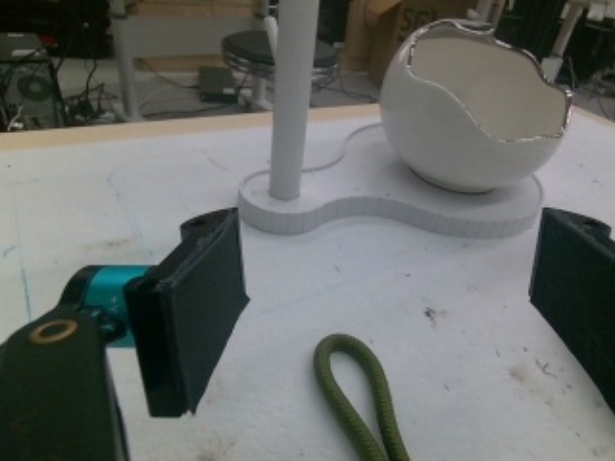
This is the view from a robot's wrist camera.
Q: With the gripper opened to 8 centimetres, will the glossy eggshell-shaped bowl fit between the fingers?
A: no
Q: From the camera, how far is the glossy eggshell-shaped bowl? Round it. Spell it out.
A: twenty-six centimetres
